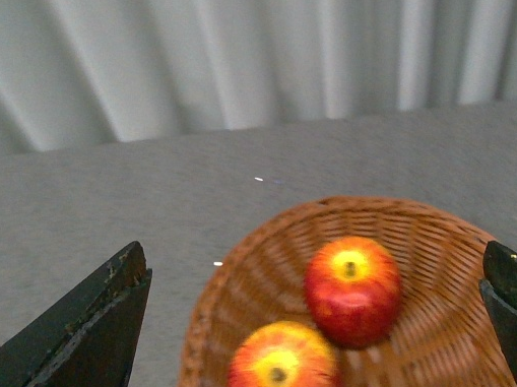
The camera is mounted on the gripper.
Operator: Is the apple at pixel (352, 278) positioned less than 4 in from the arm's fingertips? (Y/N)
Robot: N
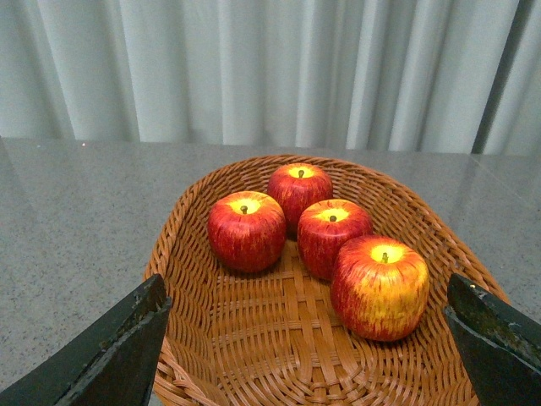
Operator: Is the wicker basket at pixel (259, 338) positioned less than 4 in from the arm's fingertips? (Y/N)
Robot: N
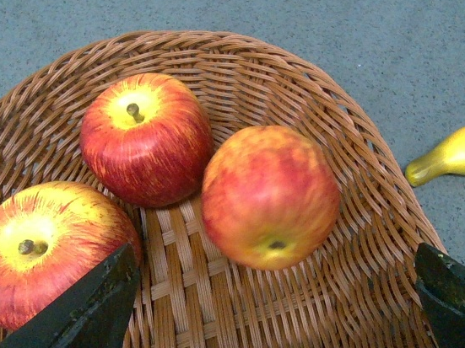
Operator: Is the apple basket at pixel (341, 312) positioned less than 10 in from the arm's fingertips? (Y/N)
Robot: Y
